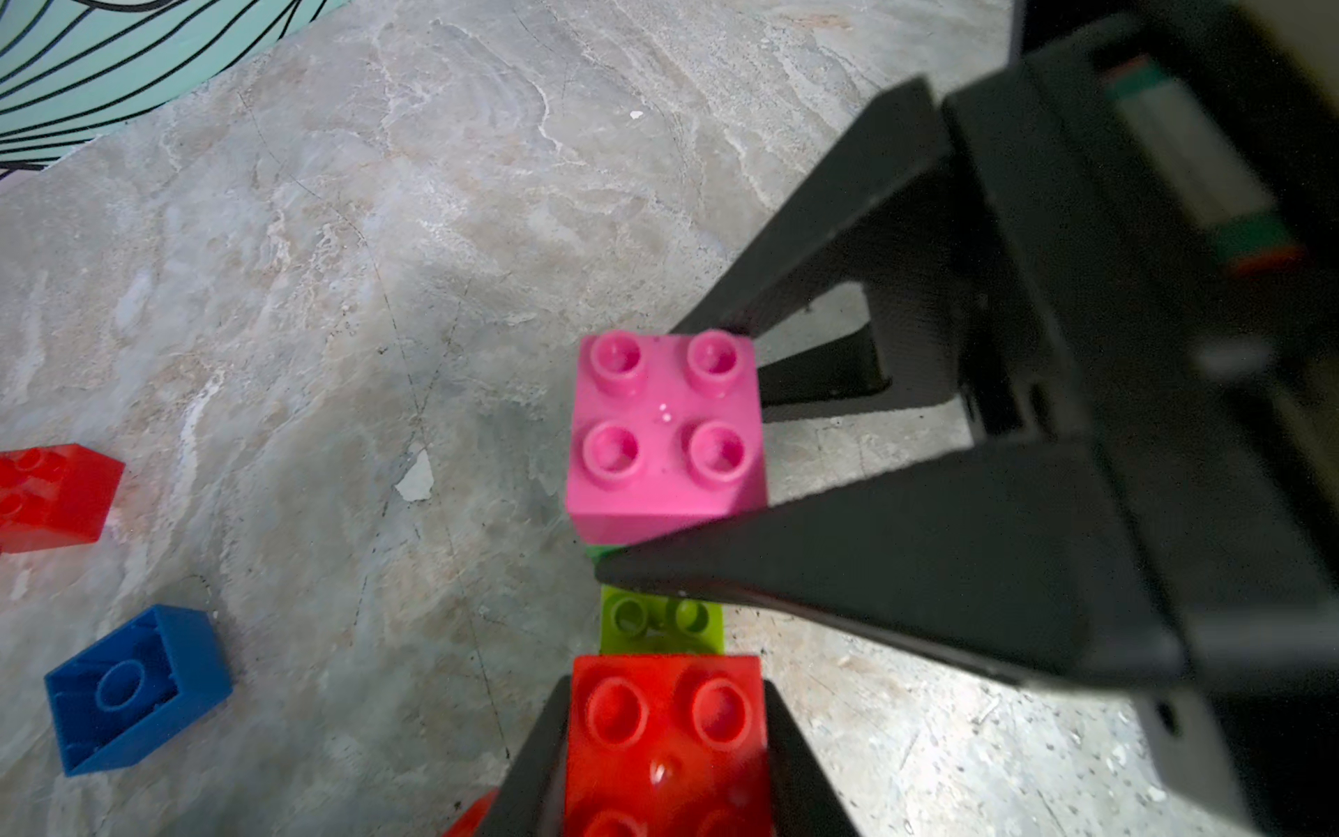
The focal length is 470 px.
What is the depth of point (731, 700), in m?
0.079
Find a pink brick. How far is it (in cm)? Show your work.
Location: (665, 436)
Edges: (666, 335), (666, 533)
Size in pixels = 533 - 335 = 198 px
True size ≈ 3.3 cm
Distance = focal length · true size / size in pixels = 470 · 3.3 / 198 = 7.8 cm
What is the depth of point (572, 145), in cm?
28.2
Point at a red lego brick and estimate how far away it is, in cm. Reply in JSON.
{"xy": [665, 745], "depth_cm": 7.6}
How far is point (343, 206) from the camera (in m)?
0.260
